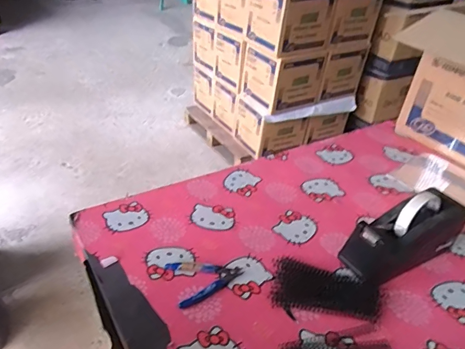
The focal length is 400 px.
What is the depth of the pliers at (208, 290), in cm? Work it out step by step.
Opposite edges: (165, 266), (242, 272)
True size across the view ≈ 12.1 cm
Apparent size = √((242 - 165)² + (272 - 266)²) = 77 px
Distance from the camera = focal length × true size / apparent size = 400 × 12.1 / 77 = 62.9 cm
